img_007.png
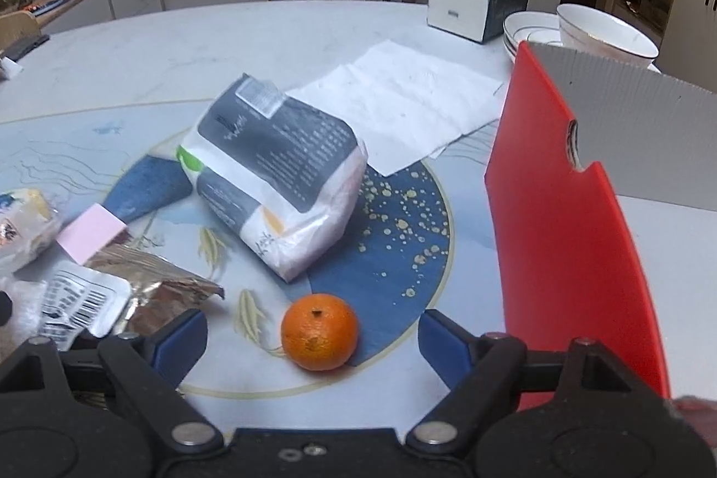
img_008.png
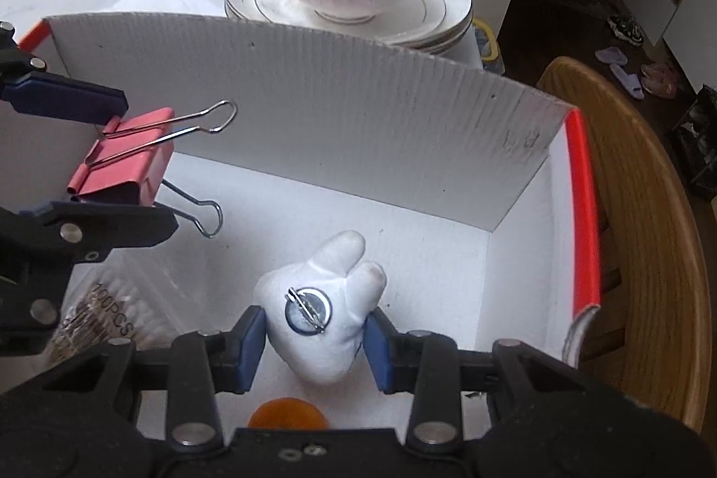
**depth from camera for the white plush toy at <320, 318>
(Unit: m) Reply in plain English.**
By my estimate, the white plush toy at <320, 318> is 0.135 meters from the camera.

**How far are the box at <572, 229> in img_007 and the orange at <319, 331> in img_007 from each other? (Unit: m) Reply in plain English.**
The orange at <319, 331> in img_007 lies at a distance from the box at <572, 229> in img_007 of about 0.114 meters.

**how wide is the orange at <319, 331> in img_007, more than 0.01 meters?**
yep

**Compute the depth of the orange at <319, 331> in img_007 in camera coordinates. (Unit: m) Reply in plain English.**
The picture puts the orange at <319, 331> in img_007 at a depth of 0.175 meters.

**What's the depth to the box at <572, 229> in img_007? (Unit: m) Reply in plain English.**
Seen from the camera, the box at <572, 229> in img_007 lies at a depth of 0.136 meters.

